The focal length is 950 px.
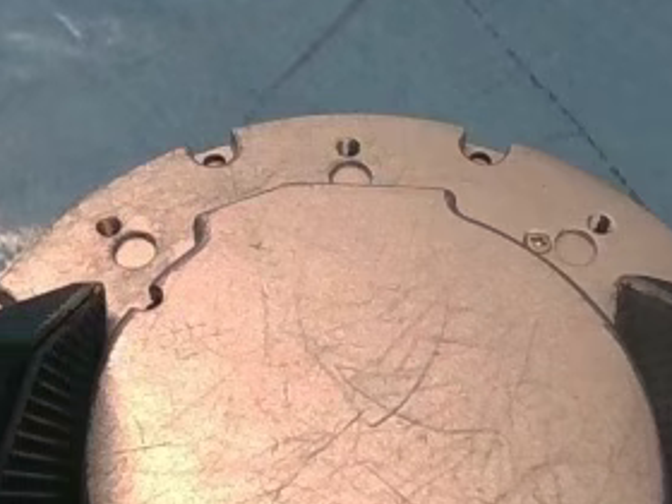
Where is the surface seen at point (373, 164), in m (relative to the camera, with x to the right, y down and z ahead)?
(0.004, -0.011, 0.119)

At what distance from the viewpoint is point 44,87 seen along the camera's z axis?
0.179 meters

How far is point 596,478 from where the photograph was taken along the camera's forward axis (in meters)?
0.091

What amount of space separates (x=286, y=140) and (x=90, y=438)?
4.7 centimetres

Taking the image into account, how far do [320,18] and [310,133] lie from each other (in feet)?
0.261

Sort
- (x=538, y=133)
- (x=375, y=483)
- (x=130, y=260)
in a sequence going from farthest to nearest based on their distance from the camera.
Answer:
1. (x=538, y=133)
2. (x=130, y=260)
3. (x=375, y=483)

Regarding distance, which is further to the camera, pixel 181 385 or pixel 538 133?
pixel 538 133

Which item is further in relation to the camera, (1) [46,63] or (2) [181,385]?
(1) [46,63]

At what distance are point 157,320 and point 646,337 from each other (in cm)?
5.0

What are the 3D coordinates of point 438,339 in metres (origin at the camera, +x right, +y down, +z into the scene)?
(0.010, 0.009, 0.099)

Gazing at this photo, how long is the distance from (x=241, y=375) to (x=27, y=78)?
0.109 metres

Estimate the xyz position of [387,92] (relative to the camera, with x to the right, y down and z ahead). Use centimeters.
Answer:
(1.0, -3.1, 18.5)

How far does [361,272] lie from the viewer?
0.103 metres

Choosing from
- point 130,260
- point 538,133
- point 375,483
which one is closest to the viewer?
point 375,483

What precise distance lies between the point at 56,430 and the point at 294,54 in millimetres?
119

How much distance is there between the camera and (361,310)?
10.0 cm

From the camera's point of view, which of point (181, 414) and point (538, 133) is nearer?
point (181, 414)

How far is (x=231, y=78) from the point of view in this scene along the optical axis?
0.604ft

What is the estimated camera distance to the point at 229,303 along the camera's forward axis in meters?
0.101

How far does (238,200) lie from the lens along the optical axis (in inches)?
4.50

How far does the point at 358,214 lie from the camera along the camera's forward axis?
109 mm

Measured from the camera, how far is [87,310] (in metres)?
0.096
